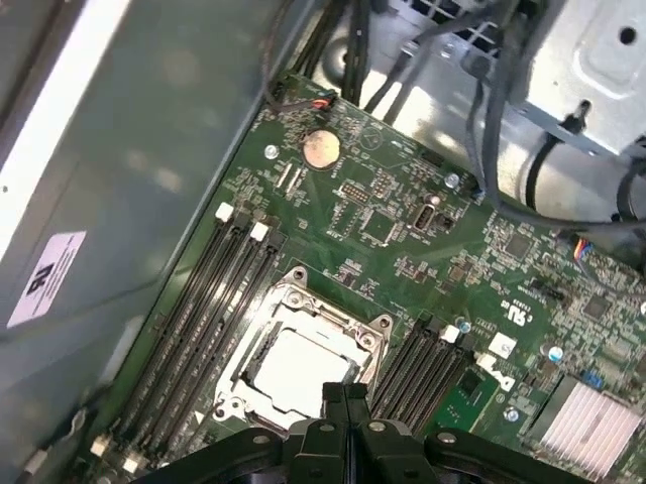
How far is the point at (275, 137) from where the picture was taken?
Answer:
The estimated depth of the point at (275, 137) from the camera is 8.7 inches.
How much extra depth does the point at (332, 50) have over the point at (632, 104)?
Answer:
The depth gap between the point at (632, 104) and the farther point at (332, 50) is 3.6 inches.
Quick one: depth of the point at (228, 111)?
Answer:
The distance from the camera to the point at (228, 111) is 7.2 inches.
